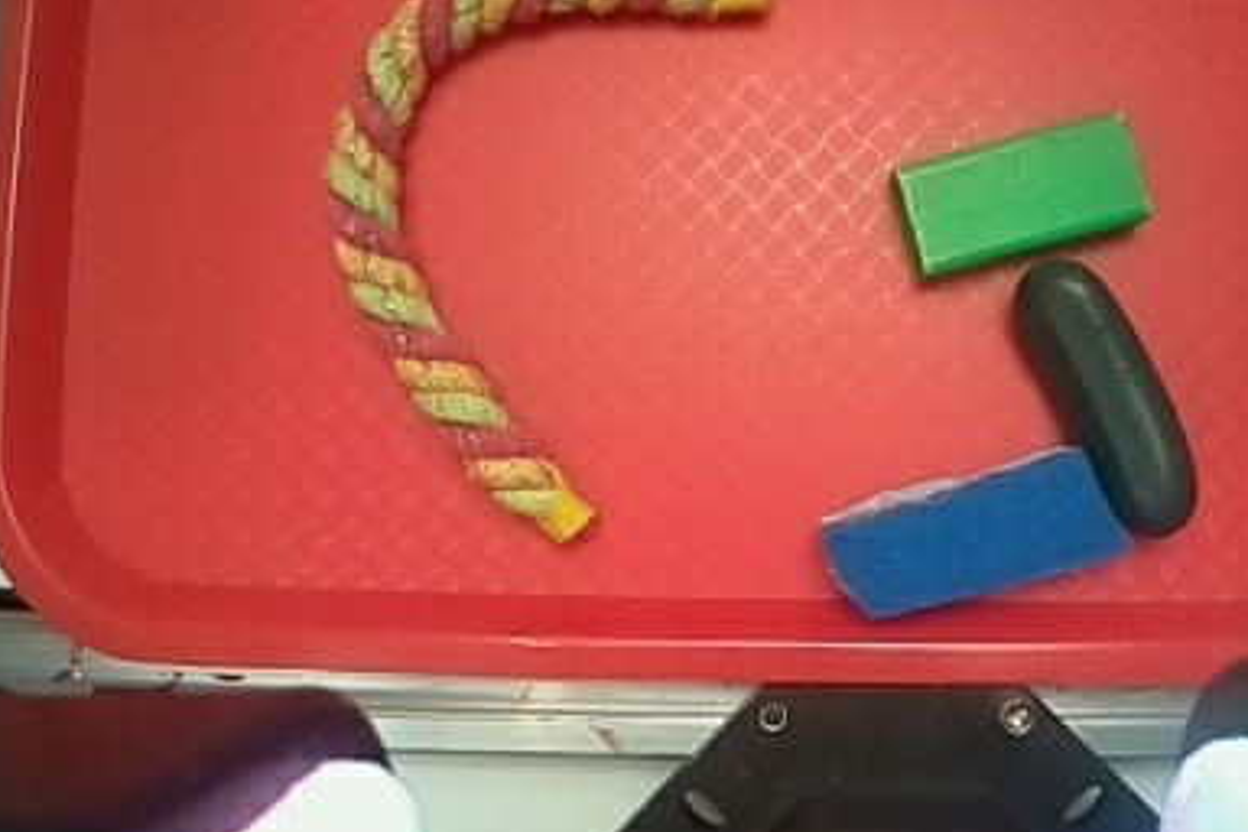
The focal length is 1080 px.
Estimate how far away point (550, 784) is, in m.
0.28
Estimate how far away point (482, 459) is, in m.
0.28
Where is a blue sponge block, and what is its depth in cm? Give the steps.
Position in the image: (970, 531)
Opposite edges: (829, 573), (1105, 501)
Span in pixels = sqrt((1105 - 829)^2 + (573 - 501)^2) = 285 px
Physical span: about 6.8 cm
Depth = focal length * physical span / span in pixels = 1080 * 6.8 / 285 = 25.8 cm
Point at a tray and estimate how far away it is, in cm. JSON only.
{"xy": [732, 589], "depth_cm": 27.7}
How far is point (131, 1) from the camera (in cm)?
29.5
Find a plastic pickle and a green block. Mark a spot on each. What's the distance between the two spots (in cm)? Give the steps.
Plastic pickle: pixel (1109, 394), depth: about 25.2 cm
Green block: pixel (1022, 196), depth: about 27.1 cm
Difference in the image plane: about 5.2 cm
Depth difference = 27.1 - 25.2 = 1.9 cm
Straight-line distance = sqrt(difference in the image plane^2 + depth difference^2) = sqrt(5.2^2 + 1.9^2) = 5.5 cm
